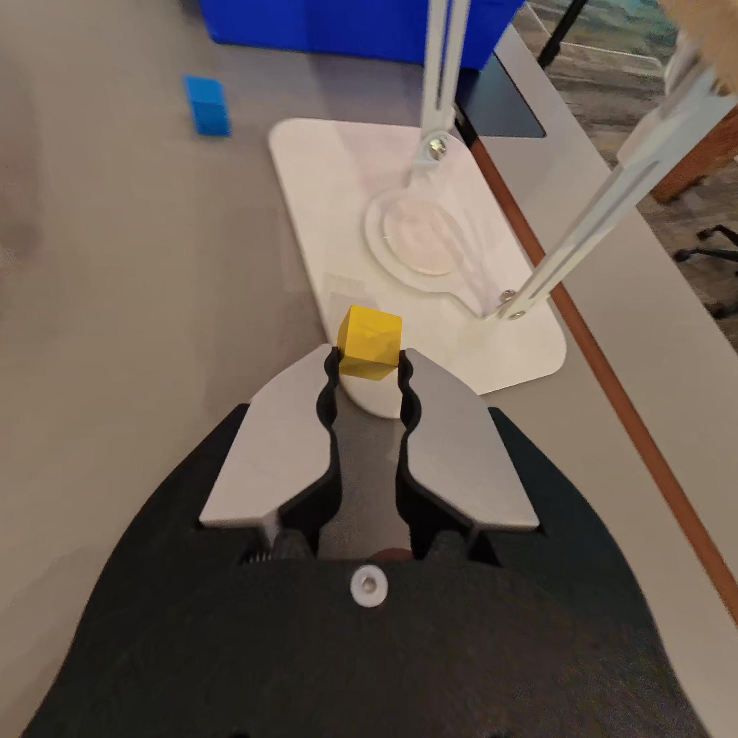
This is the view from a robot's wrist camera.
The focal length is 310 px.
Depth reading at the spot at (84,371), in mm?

approximately 142 mm

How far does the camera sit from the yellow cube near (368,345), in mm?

approximately 135 mm

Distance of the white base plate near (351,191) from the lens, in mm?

approximately 217 mm

